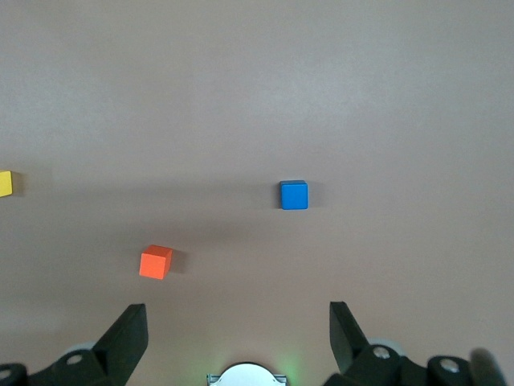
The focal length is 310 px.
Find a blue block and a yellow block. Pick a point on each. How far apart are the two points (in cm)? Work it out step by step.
Blue block: at (293, 190), depth: about 59.0 cm
Yellow block: at (6, 177), depth: about 63.6 cm
Offset in the image plane: about 58.9 cm
Depth offset = 63.6 - 59.0 = 4.6 cm
Total distance = sqrt(offset in the image plane^2 + depth offset^2) = sqrt(58.9^2 + 4.6^2) = 59.1 cm
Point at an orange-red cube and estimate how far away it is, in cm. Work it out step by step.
Position in the image: (156, 259)
Edges: (152, 277), (158, 246)
Span in the image = sqrt((158 - 152)^2 + (277 - 246)^2) = 32 px
Physical span: about 6.5 cm
Distance from the camera = focal length * physical span / span in the image = 310 * 6.5 / 32 = 63.0 cm
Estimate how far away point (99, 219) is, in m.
0.662
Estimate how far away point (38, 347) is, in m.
0.726
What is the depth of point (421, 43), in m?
0.578
